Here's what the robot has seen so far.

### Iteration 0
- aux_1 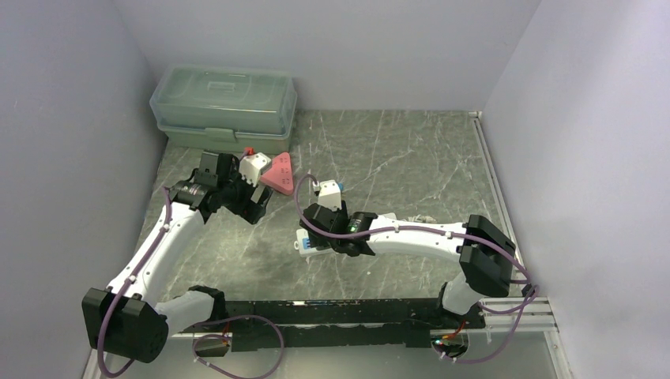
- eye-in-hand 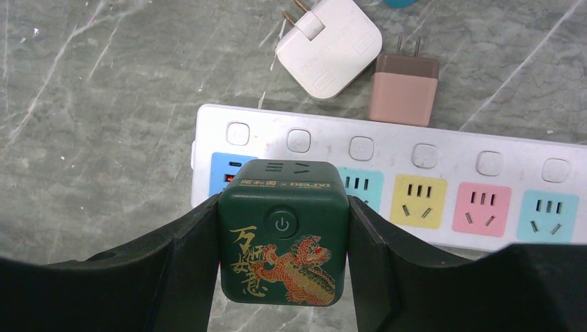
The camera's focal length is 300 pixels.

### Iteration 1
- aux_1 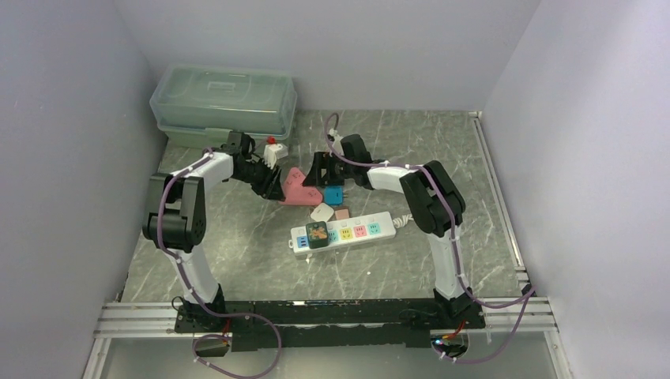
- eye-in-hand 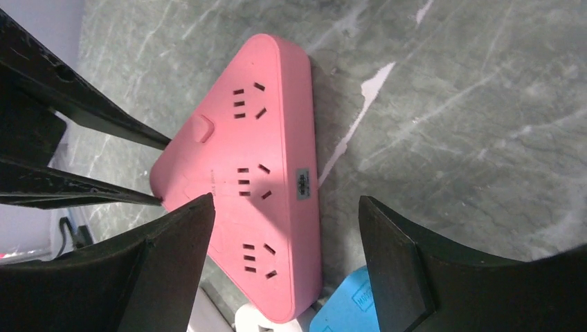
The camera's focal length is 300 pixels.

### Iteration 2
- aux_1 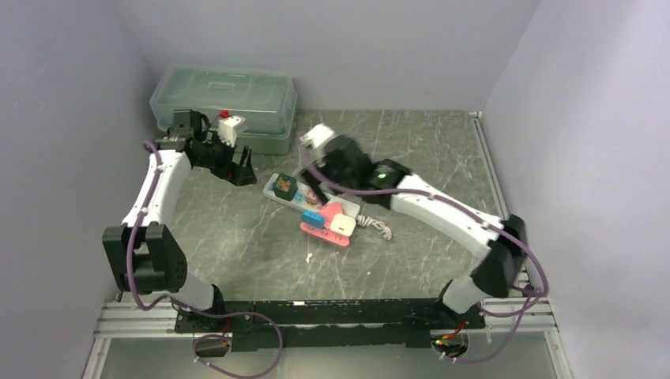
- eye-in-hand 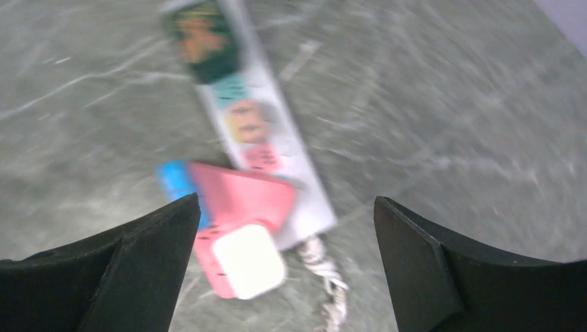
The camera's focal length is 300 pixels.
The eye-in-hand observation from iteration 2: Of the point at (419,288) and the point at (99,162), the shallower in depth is the point at (419,288).
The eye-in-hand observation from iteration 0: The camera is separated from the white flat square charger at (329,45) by twenty-one centimetres.
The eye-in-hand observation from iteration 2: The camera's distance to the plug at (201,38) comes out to twenty-seven centimetres.
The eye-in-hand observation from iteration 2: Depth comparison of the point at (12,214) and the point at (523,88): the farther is the point at (523,88).
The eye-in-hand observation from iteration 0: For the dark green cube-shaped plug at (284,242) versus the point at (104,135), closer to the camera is the dark green cube-shaped plug at (284,242).
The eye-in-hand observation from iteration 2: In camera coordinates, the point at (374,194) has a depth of thirty-nine centimetres.
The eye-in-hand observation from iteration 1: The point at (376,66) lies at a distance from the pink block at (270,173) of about seven centimetres.
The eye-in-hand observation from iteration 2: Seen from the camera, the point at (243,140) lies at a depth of twenty-nine centimetres.
